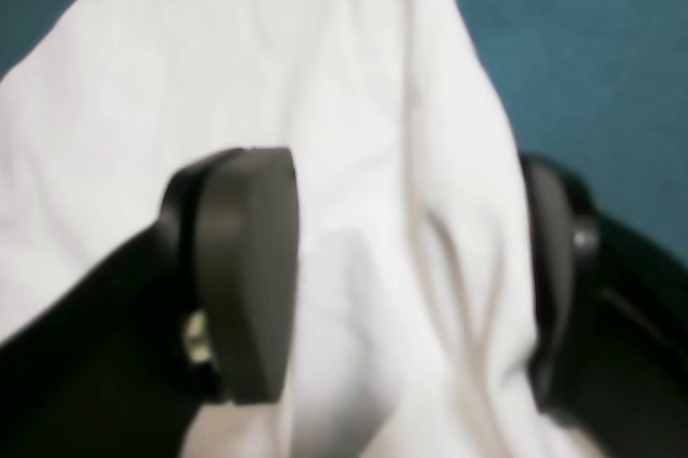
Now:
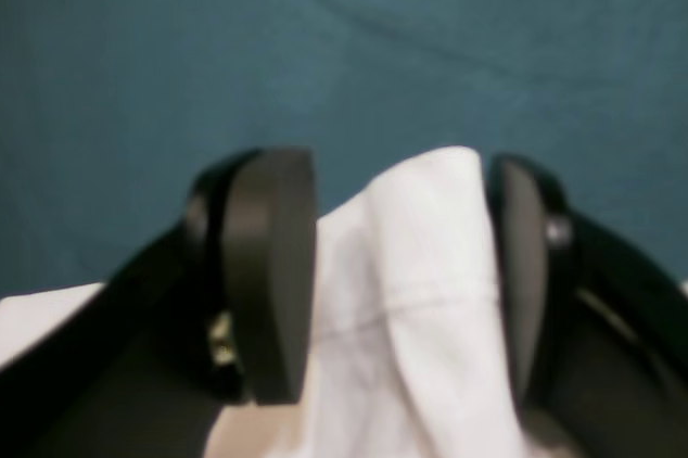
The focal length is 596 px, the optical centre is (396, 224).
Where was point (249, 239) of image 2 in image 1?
moved
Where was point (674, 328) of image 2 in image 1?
on the gripper
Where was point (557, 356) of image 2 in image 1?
on the gripper
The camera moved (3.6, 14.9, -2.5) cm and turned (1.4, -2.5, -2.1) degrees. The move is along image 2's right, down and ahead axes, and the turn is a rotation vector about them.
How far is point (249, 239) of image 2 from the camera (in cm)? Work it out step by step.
Match in image 1: it moved, so can't triangulate
Depth by eye ≈ 8.3 cm
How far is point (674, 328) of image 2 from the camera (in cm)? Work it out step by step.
Match in image 1: it moves with the camera, so can't triangulate
Depth by eye ≈ 6.8 cm
